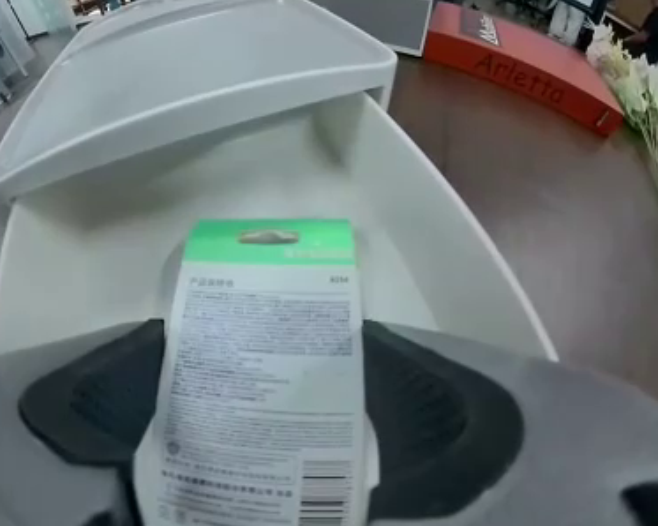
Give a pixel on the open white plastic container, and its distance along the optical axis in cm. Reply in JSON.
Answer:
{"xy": [468, 226], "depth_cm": 8.5}

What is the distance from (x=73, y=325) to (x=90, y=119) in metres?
0.10

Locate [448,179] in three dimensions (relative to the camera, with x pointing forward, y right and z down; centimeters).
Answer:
(18.1, 8.6, -5.4)

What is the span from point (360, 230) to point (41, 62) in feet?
15.85

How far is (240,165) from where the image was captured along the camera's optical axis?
14.5 cm

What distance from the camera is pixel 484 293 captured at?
88 mm

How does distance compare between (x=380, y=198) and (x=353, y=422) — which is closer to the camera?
(x=353, y=422)

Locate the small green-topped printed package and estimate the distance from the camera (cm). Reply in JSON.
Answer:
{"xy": [263, 325], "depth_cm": 9.1}

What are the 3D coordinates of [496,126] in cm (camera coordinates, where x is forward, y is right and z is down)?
(21.2, 15.8, -11.1)

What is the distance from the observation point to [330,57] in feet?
0.32

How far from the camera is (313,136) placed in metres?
0.16

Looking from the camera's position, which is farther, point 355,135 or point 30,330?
point 355,135

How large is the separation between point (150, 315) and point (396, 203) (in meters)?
0.12

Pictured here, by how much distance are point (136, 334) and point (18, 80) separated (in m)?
4.72

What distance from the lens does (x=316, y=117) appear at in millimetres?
151

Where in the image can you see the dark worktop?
[574,226]

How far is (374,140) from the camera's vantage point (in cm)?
11.0

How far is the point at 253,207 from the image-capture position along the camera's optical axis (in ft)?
0.45

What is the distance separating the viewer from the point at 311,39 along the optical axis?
4.20 inches

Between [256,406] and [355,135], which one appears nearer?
[256,406]
